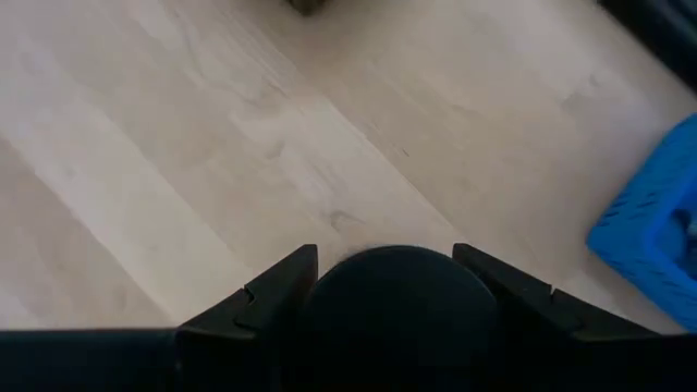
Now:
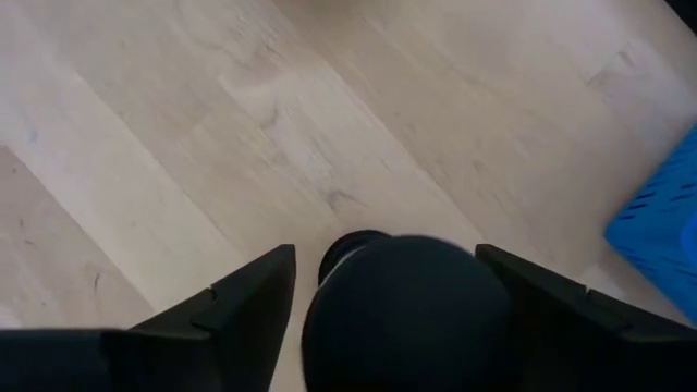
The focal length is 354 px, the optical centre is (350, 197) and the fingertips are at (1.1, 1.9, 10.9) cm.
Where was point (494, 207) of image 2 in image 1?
[483, 220]
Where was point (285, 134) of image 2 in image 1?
[290, 163]
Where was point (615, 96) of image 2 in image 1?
[587, 115]
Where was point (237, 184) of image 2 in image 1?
[247, 208]
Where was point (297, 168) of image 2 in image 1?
[301, 192]
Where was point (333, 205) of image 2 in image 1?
[335, 224]
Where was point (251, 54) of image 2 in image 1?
[257, 93]
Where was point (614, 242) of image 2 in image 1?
[595, 248]
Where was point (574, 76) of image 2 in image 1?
[549, 101]
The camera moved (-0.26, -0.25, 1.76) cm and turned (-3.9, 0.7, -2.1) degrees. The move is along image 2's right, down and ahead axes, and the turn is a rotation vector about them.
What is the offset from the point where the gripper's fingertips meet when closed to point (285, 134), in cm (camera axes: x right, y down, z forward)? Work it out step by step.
Match in image 1: (290, 163)
Lens distortion: small
With the camera's turn undone = (290, 163) rotated by (3.9, -0.7, 2.1) degrees = (287, 136)
Shift in x = 287 - 285 = 2 px, too small to triangulate
Depth ~ 17.3 cm
Right of the camera = (x - centre x) * depth / focal length = (285 - 350) * 17.3 / 354 = -3.2 cm
Down from the camera = (y - centre y) * depth / focal length = (134 - 197) * 17.3 / 354 = -3.1 cm
Offset = (right, down, depth) - fingertips = (-3.2, -3.1, 17.3) - (1.1, 1.9, 10.9) = (-4.3, -5.0, 6.4) cm
Between the fingers? no
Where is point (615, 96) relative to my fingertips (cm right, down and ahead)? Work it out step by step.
Match in image 1: (587, 115)
Lens distortion: small
With the camera's turn undone = (587, 115) rotated by (3.9, -0.7, 2.1) degrees = (588, 99)
Shift in x = 588 - 615 = -27 px
Pixels from centre = 588 - 350 = 238 px
Depth = (focal length * move right - pixels from centre * move ahead) / shift = (354 * (-0.26) - 238 * 1.76) / (-27) = (-92.04 - 418.88) / (-27) = -510.92 / (-27) = 18.9 cm
Right of the camera ~ 14.4 cm
Down from the camera ~ -5.5 cm
Offset = (right, down, depth) - fingertips = (14.4, -5.5, 18.9) - (1.1, 1.9, 10.9) = (13.3, -7.4, 8.0) cm
Between the fingers? no
